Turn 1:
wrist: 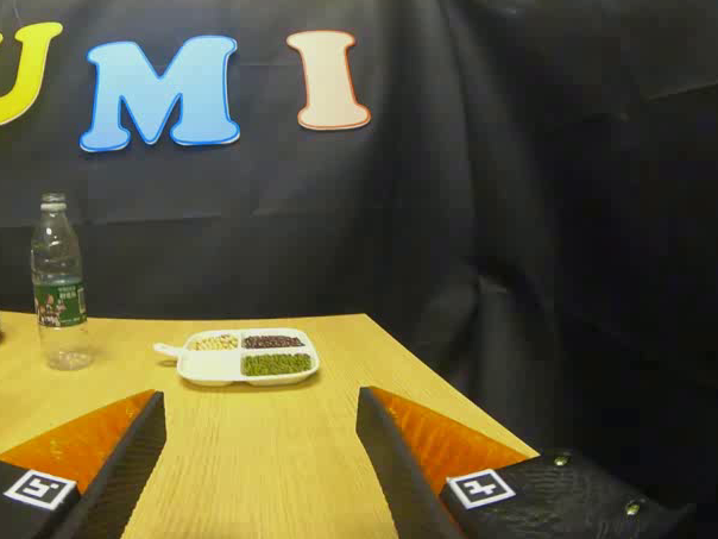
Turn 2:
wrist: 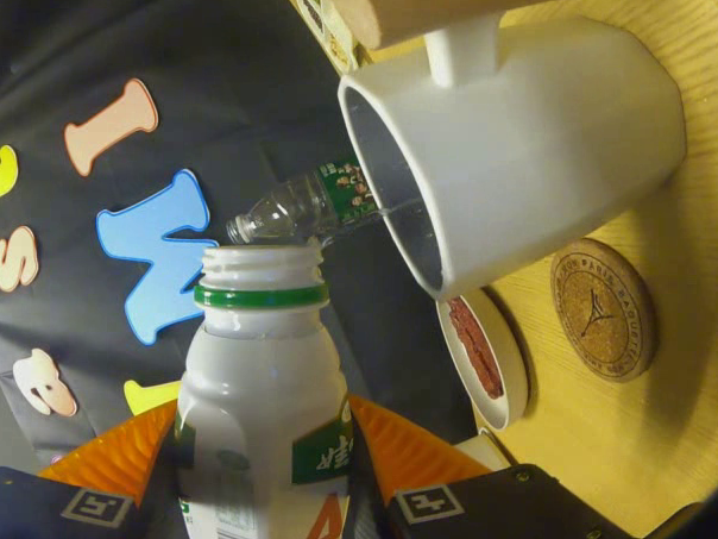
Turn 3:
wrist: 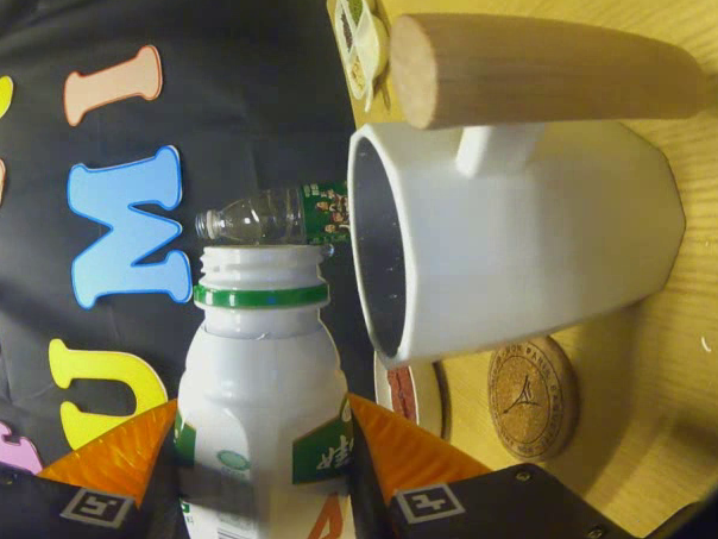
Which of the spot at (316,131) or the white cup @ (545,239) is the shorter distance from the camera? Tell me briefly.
The nearer one is the white cup @ (545,239).
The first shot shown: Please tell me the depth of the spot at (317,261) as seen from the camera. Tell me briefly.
Close to 0.826m.
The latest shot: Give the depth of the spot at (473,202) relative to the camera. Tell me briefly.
That's 0.073m.
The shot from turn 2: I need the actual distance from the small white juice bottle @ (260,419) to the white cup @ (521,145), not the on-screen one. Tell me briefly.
About 0.097m.
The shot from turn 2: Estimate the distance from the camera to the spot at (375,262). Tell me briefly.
Depth: 0.739m.
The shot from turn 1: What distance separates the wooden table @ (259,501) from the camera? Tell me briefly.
I'd say 0.177m.
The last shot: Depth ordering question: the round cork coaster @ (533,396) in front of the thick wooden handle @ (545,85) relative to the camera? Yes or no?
No
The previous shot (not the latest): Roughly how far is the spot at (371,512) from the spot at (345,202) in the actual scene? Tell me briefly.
That's roughly 0.295m.
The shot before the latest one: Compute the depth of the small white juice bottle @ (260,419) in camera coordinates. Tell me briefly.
Looks like 0.094m.
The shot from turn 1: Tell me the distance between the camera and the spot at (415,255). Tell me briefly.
About 0.876m from the camera.
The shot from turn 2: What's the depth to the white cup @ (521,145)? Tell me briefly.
Somewhere near 0.073m.
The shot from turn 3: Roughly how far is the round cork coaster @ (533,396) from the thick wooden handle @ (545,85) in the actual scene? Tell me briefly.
About 0.168m.
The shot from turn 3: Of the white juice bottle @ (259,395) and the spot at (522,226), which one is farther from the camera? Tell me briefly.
The farther one is the white juice bottle @ (259,395).
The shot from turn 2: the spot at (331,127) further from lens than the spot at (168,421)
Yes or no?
Yes
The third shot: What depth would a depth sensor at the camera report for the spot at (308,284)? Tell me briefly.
I'd say 0.108m.
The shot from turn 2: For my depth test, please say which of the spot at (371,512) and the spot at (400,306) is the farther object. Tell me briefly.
Farther: the spot at (400,306)
